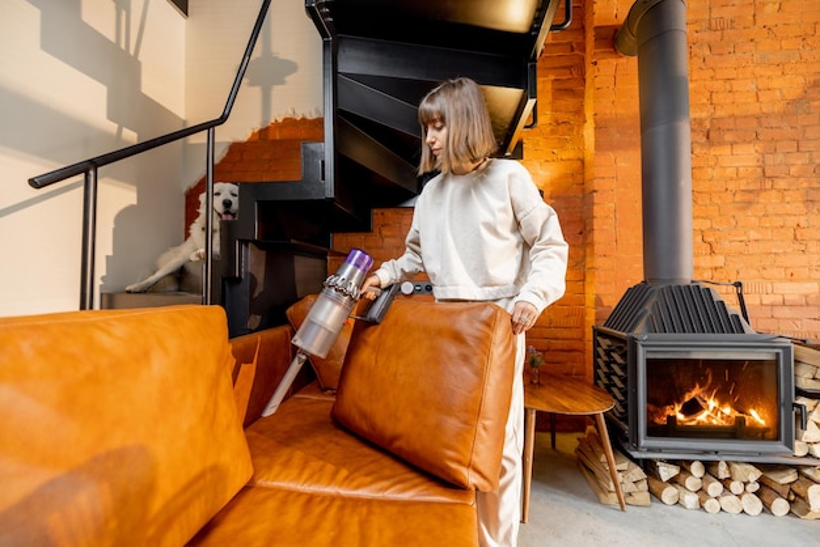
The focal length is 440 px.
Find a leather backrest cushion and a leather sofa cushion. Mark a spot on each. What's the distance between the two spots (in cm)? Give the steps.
Leather backrest cushion: pixel (432, 388), depth: about 125.1 cm
Leather sofa cushion: pixel (334, 457), depth: about 132.5 cm
Gap across the image: about 36.8 cm
Depth gap = 132.5 - 125.1 = 7.4 cm
Distance = sqrt(gap across the image^2 + depth gap^2) = sqrt(36.8^2 + 7.4^2) = 37.5 cm
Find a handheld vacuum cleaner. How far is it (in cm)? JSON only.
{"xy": [332, 317], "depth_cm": 141.2}
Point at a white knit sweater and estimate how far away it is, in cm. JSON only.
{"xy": [485, 240], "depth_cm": 146.4}
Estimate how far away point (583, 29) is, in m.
2.968
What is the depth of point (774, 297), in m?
2.703
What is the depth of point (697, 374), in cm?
212.1
